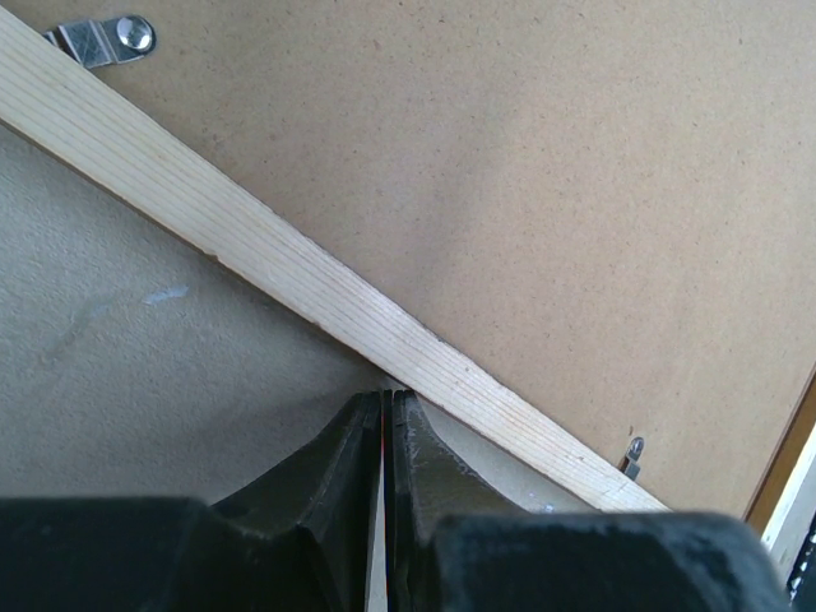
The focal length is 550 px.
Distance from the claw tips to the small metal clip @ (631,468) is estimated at 11 centimetres.
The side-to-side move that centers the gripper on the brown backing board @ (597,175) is 7 centimetres right.
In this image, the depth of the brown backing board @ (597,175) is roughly 17 centimetres.
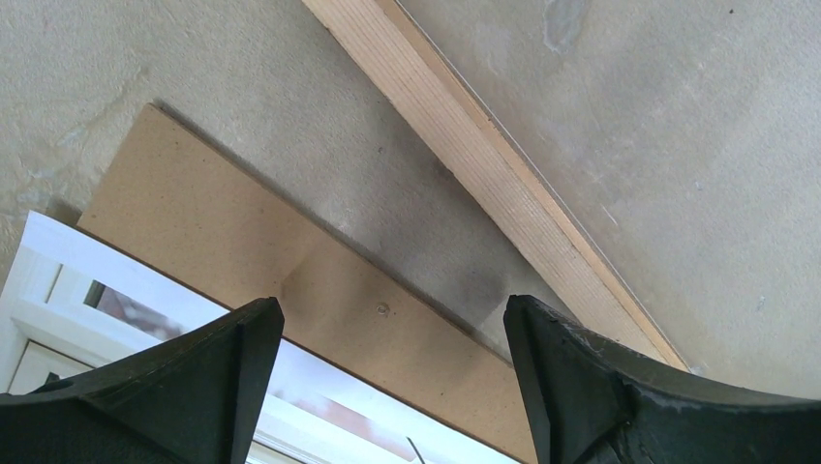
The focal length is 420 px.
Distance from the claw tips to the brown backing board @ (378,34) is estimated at 9 centimetres.
